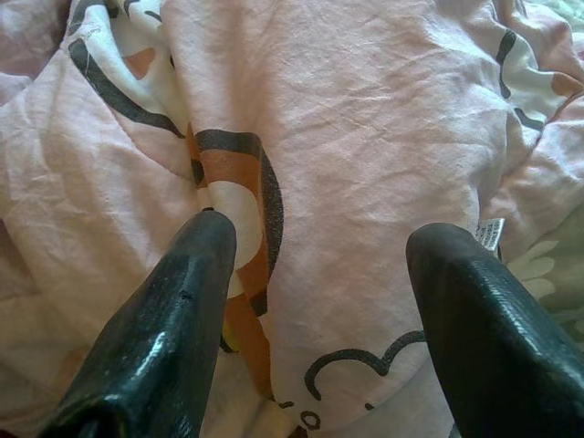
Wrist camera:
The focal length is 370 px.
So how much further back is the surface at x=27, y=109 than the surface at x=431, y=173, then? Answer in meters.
It's 0.03 meters farther away.
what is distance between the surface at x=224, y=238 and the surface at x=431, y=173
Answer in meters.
Roughly 0.10 meters.
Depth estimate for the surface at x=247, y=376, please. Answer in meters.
Looks like 0.22 meters.
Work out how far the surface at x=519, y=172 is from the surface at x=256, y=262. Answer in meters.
About 0.15 meters, straight-line.
